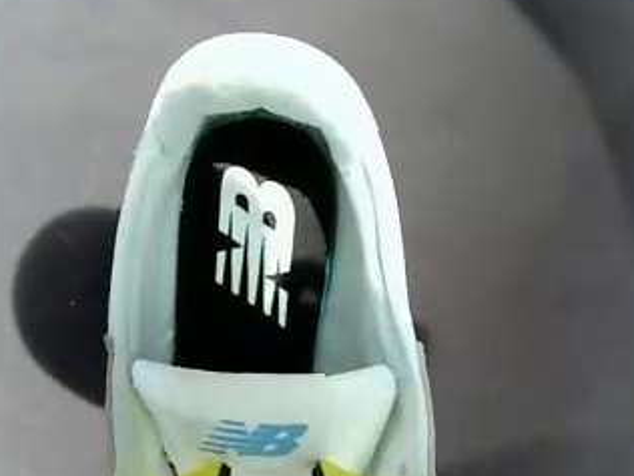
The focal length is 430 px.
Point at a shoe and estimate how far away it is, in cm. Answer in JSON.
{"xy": [265, 352], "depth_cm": 16.0}
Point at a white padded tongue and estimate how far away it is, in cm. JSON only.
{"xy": [247, 420], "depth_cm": 10.1}
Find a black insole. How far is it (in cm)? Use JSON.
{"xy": [257, 219], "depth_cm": 15.3}
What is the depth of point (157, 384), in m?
0.104
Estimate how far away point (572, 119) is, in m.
0.192
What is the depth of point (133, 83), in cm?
18.8
